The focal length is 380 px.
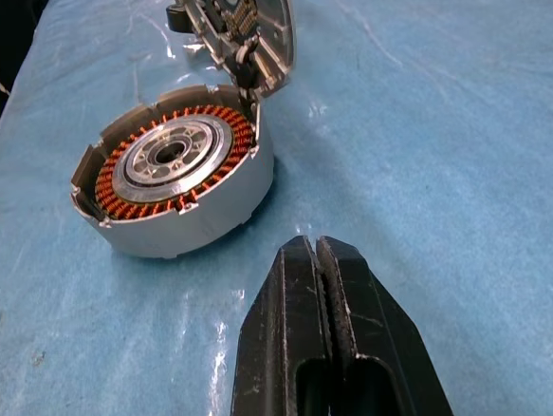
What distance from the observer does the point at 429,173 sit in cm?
16.5

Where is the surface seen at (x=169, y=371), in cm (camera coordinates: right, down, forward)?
(-3.9, 6.0, 13.4)

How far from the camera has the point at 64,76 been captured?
33.9cm

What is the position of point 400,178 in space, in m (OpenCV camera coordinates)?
(0.055, -0.013, 0.167)

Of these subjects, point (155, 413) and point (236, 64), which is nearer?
point (155, 413)

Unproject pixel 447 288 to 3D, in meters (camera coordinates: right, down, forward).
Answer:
(0.060, 0.028, 0.130)

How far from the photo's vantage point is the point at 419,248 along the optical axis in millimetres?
142

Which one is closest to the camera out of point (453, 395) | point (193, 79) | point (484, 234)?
point (453, 395)

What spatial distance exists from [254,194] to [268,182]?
0.012m

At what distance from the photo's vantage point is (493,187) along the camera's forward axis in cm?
15.3

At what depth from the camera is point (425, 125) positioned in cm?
18.6

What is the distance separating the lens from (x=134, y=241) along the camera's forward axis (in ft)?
0.480

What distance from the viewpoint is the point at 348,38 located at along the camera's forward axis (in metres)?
0.263

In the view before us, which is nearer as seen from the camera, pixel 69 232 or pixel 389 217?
pixel 389 217

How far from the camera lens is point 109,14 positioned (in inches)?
16.80

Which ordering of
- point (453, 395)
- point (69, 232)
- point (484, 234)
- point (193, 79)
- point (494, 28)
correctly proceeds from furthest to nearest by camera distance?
point (193, 79), point (494, 28), point (69, 232), point (484, 234), point (453, 395)

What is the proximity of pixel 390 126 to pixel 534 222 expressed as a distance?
8.0 centimetres

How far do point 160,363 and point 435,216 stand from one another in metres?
0.121

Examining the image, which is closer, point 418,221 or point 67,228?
point 418,221

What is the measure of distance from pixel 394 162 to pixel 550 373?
9.9 cm

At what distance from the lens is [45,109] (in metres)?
0.305

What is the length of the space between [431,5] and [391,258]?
0.216 m

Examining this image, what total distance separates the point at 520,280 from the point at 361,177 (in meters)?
0.074
